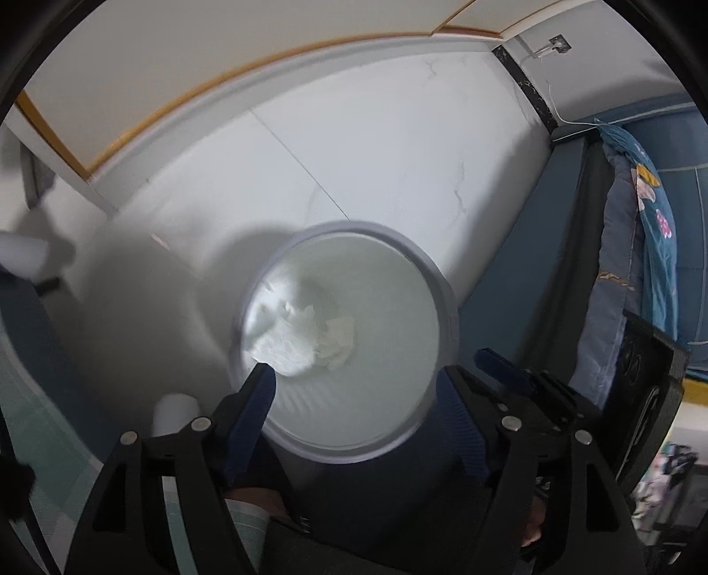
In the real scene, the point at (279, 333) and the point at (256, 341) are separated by 38 millimeters, point to point.
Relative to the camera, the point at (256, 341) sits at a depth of 322 millimeters.
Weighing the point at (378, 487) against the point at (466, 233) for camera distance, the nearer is the point at (378, 487).
